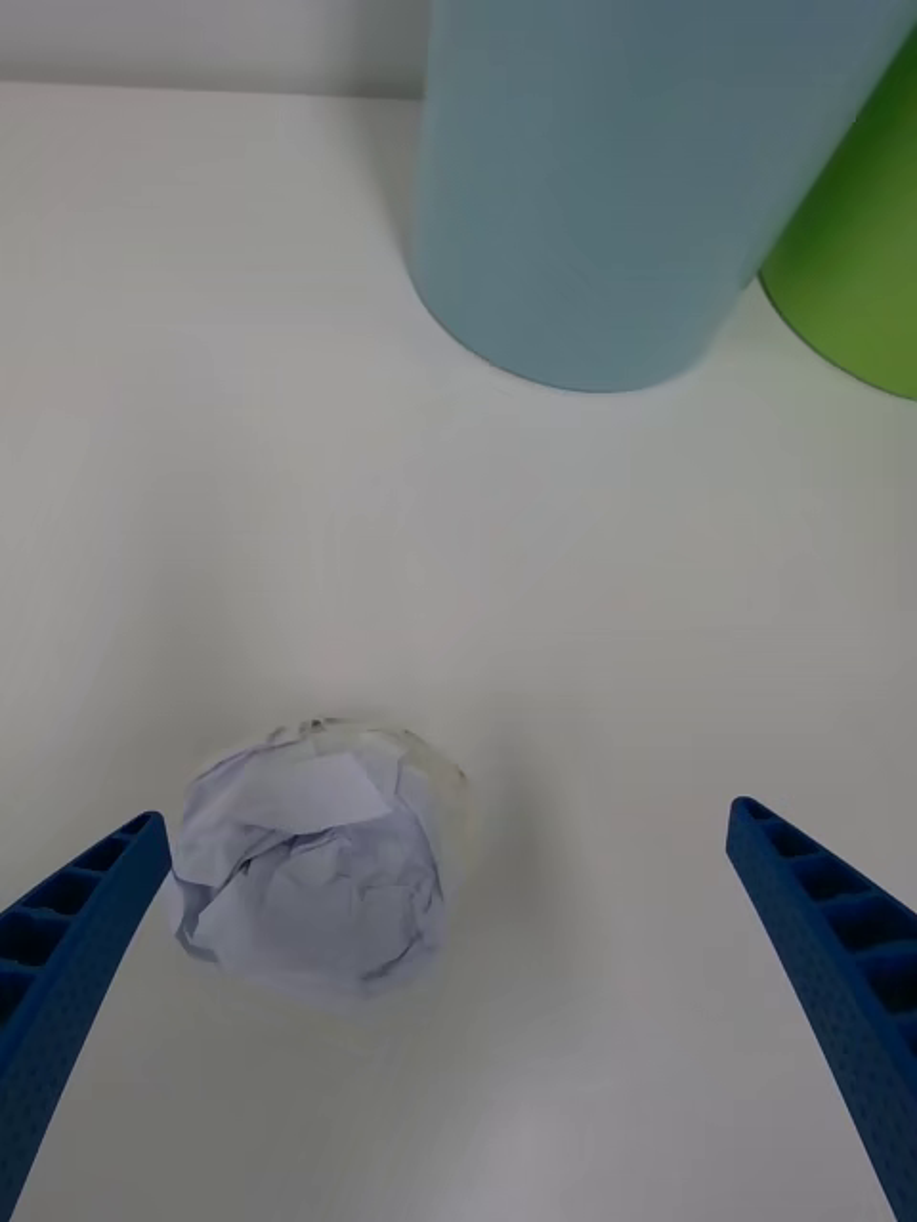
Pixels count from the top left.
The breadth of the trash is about 0.064 m.
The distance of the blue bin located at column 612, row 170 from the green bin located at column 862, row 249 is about 0.151 m.
